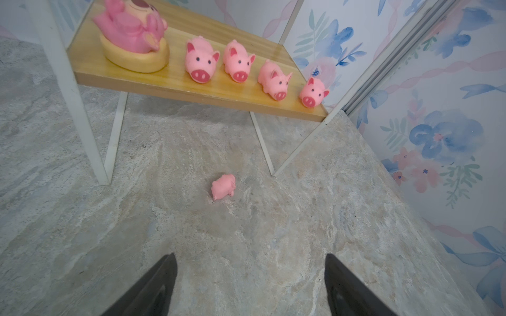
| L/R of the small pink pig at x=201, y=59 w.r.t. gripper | left |
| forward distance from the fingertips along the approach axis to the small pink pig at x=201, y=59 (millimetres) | 131 |
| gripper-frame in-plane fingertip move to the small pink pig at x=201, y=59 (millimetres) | 46 left, then 92 up |
